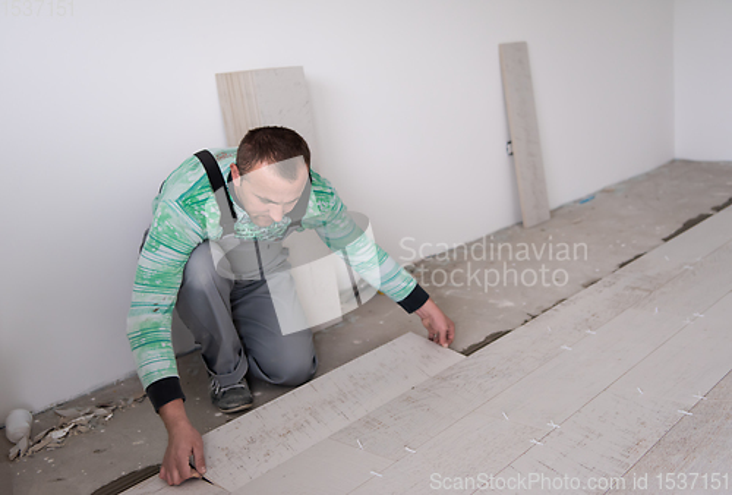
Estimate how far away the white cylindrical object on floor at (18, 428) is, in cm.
191.3
